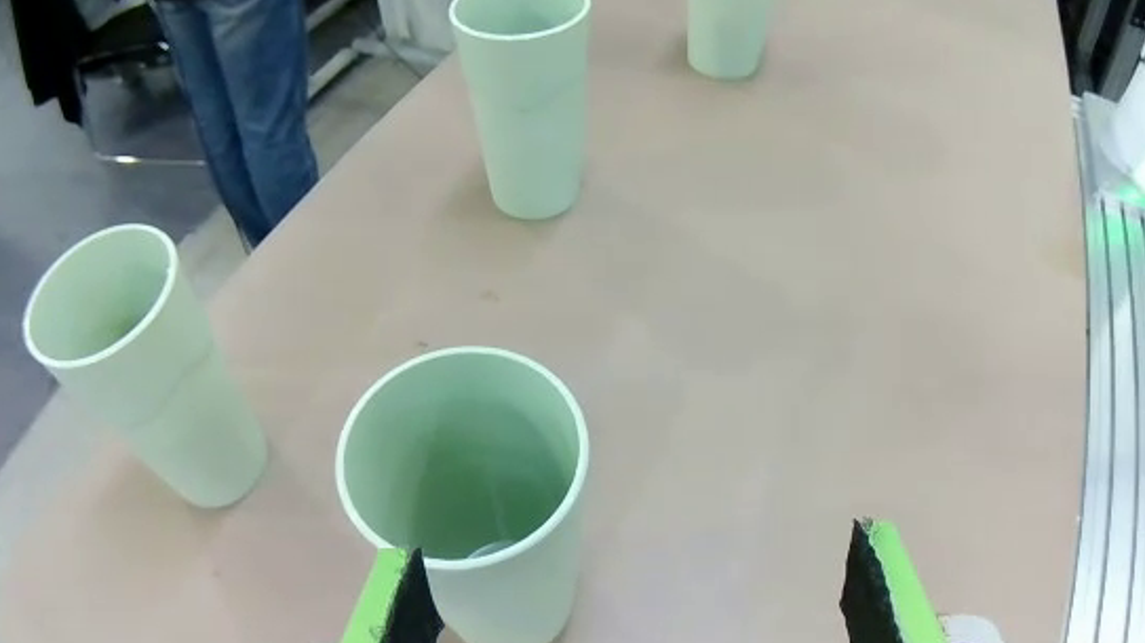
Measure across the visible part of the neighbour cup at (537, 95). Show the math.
Physical size: about 7.6 cm
Endpoints: (471, 95), (587, 95)
Size in pixels = 587 - 471 = 116 px
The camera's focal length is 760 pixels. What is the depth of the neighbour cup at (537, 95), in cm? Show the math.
Depth = focal length * physical size / size in pixels = 760 * 7.6 / 116 = 49.8 cm
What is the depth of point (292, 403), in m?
0.462
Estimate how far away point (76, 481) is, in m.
0.424
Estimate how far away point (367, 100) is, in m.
2.248
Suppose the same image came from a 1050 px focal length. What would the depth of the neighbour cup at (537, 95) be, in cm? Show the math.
Depth = focal length * physical size / size in pixels = 1050 * 7.6 / 116 = 68.8 cm
